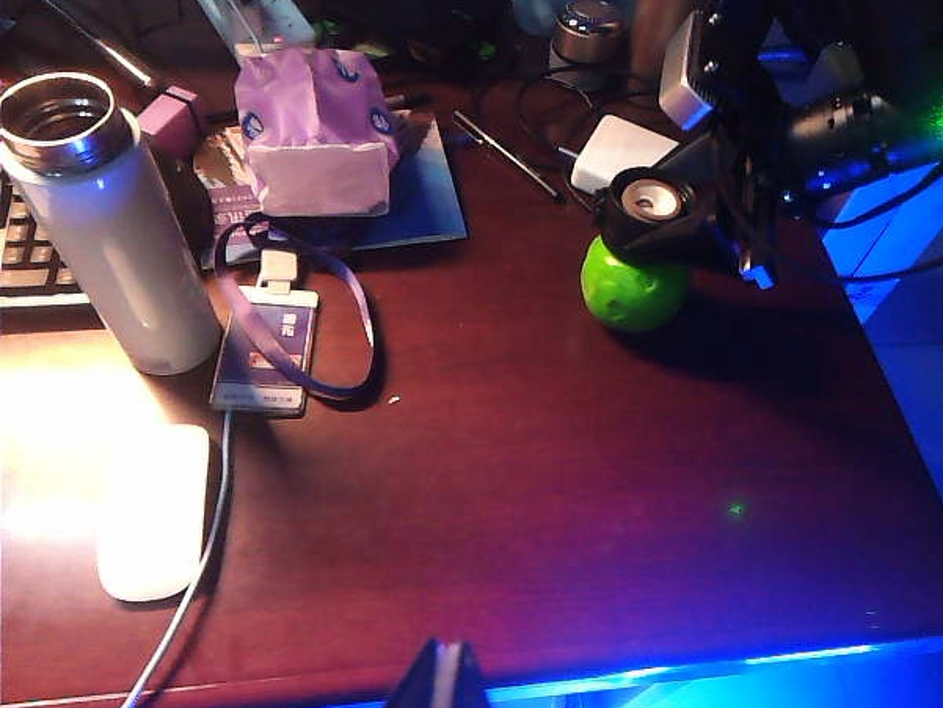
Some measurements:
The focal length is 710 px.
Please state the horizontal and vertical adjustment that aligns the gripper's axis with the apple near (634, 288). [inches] In gripper coordinates, pointing the fingers straight at the apple near (634, 288) calls for a shift of 4 in right and 5 in down.
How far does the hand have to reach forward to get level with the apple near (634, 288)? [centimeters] The gripper's remaining advance to be level with the apple near (634, 288) is 40 cm.
